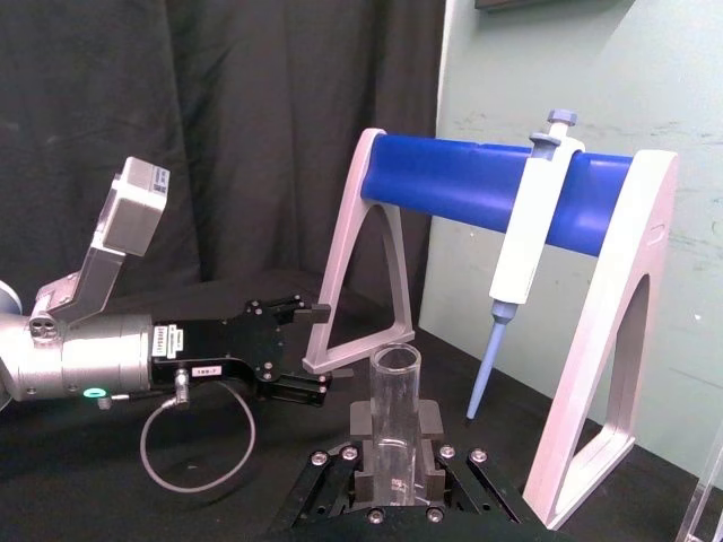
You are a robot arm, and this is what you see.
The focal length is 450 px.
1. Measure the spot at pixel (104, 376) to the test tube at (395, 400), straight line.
0.250 m
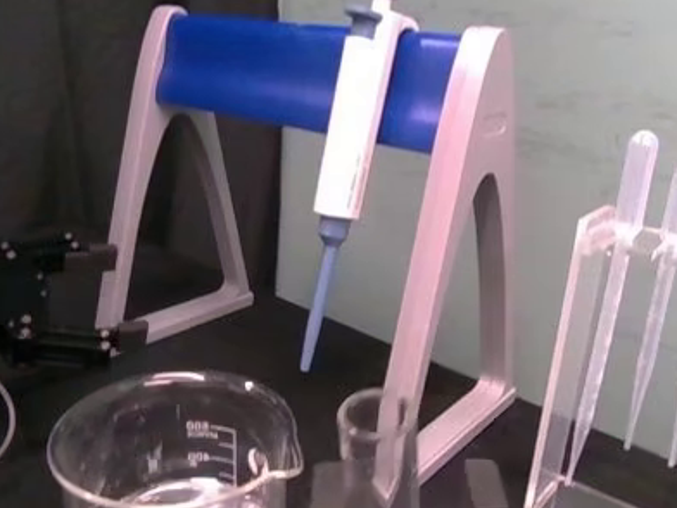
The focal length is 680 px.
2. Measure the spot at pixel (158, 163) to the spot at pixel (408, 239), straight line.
0.364 m
